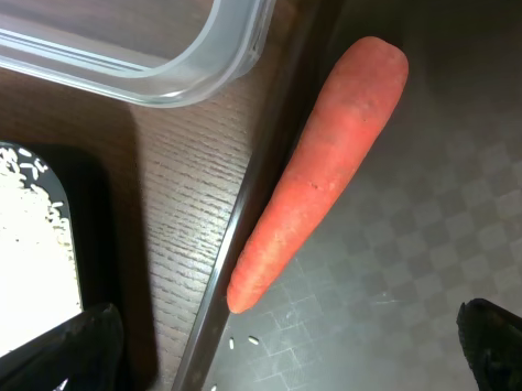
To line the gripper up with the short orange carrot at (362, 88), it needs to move one inch to the right.
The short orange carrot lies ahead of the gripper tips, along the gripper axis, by three inches.
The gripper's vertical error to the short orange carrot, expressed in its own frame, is two inches up.
